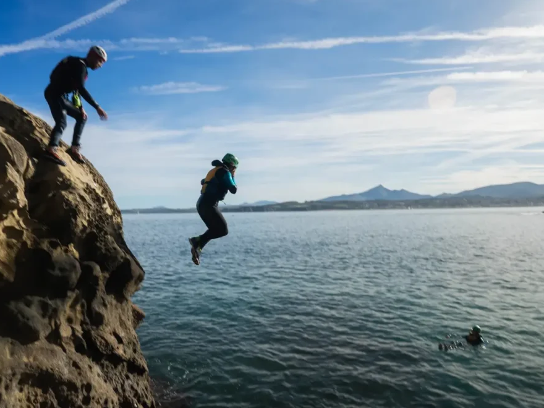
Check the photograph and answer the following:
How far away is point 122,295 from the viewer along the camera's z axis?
11825 millimetres

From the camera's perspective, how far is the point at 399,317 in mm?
23656

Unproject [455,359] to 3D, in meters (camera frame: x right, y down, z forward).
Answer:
(8.91, 7.56, 17.50)

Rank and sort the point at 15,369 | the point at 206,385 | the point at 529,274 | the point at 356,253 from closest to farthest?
the point at 15,369
the point at 206,385
the point at 529,274
the point at 356,253

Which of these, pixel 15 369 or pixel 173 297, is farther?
pixel 173 297

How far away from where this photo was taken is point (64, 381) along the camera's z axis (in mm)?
8416

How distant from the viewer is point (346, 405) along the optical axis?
13.9 m

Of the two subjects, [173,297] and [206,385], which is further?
[173,297]

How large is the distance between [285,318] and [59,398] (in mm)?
17174

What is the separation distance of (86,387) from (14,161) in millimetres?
5790

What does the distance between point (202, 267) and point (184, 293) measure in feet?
45.6

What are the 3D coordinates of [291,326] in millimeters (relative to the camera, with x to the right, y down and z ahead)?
(1220, 7581, 22529)

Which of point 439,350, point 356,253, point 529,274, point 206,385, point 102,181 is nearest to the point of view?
point 102,181

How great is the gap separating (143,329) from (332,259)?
32.1 meters

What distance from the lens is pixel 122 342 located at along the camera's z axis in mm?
11053

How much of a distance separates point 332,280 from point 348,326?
1355 cm

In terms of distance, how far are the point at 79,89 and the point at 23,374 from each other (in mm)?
7394

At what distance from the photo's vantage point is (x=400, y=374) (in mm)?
16019

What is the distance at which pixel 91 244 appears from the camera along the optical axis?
1067 cm

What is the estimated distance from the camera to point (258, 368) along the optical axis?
16970mm

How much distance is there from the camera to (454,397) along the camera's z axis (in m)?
14.2

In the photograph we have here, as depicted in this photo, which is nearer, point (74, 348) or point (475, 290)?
point (74, 348)

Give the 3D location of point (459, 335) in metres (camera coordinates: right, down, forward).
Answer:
(10.50, 7.42, 20.21)
